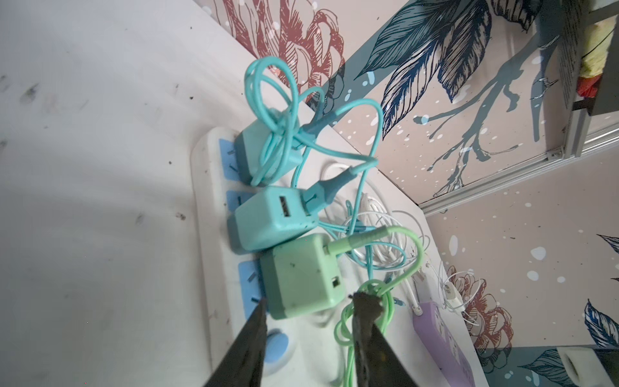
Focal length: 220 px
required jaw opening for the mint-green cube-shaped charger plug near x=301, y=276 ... 48 mm.
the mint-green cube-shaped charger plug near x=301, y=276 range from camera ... 129 mm.
